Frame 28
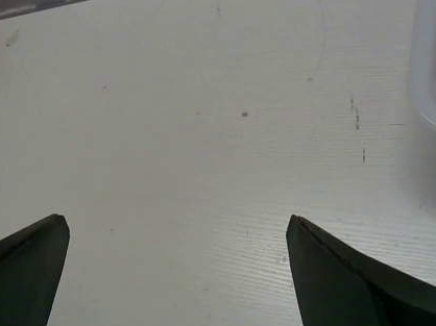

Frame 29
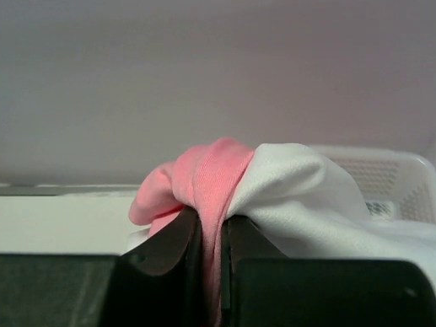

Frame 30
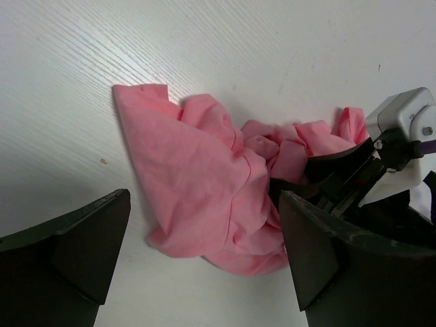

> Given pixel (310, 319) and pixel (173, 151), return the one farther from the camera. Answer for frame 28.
Pixel (173, 151), I'd say.
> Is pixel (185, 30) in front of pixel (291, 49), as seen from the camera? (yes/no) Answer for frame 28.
no
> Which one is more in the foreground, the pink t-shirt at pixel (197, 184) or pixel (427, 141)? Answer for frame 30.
That's pixel (427, 141).
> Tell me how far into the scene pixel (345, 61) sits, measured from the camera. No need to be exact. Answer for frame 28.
41 cm from the camera.
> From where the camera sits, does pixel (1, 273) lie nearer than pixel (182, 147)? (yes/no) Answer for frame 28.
yes
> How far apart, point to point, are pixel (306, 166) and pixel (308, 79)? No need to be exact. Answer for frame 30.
I'd say 12 cm.
